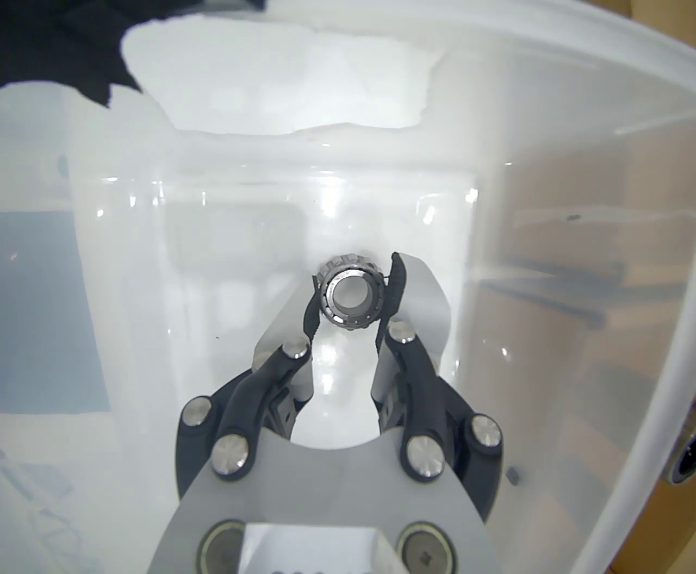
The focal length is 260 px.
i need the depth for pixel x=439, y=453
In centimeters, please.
5.5 cm
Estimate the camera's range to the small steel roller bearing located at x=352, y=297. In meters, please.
0.127 m
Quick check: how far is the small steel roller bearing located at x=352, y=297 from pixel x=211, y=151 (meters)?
0.098 m
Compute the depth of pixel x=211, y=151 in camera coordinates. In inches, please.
4.9 in
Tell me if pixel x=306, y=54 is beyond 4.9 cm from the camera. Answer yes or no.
Yes
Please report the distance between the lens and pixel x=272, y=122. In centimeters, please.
12.4 cm
